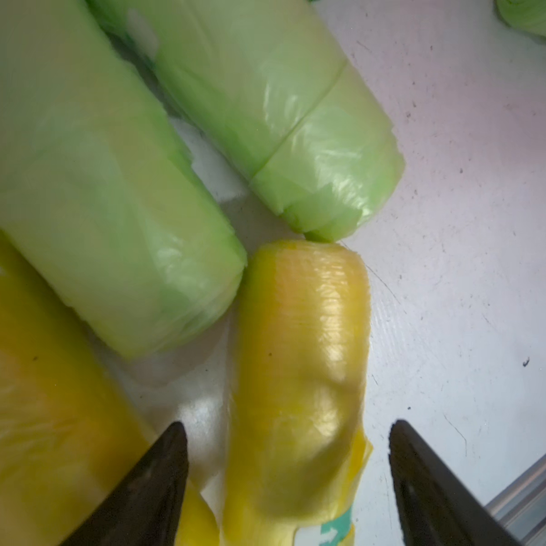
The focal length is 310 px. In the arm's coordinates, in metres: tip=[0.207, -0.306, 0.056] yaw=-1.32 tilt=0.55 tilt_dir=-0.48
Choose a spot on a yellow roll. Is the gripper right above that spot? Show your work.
Yellow roll: pixel (300, 448)
Spot straight below the gripper: (285, 440)
Offset right in the picture ≈ 0.006 m
Offset up in the picture ≈ -0.002 m
Picture right, in the arm's axes = (cos(yaw), sin(yaw)) = (cos(-1.32), sin(-1.32)) = (0.248, -0.969)
Picture up, in the arm's axes = (-sin(yaw), cos(yaw)) = (0.969, 0.248)
Move = offset right · picture right + offset up · picture up = 0.006 · (0.248, -0.969) + (-0.002) · (0.969, 0.248) = (0.000, -0.006) m
New position = tip + move = (0.207, -0.306) + (0.000, -0.006) = (0.207, -0.312) m
Distance to move = √(0.000² + (-0.006)²) = 0.006 m
Lined up (within 0.02 m)? 0.006 < 0.02, so yes
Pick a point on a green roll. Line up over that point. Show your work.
Green roll: pixel (254, 71)
Spot straight below the gripper: (285, 440)
Offset right in the picture ≈ -0.009 m
Offset up in the picture ≈ 0.100 m
Picture right, in the arm's axes = (cos(yaw), sin(yaw)) = (cos(-1.32), sin(-1.32)) = (0.248, -0.969)
Picture up, in the arm's axes = (-sin(yaw), cos(yaw)) = (0.969, 0.248)
Move = offset right · picture right + offset up · picture up = -0.009 · (0.248, -0.969) + 0.100 · (0.969, 0.248) = (0.095, 0.034) m
New position = tip + move = (0.207, -0.306) + (0.095, 0.034) = (0.302, -0.272) m
Distance to move = √(0.095² + 0.034²) = 0.101 m
Lined up before moving (within 0.02 m)? 0.101 ≥ 0.02, so no
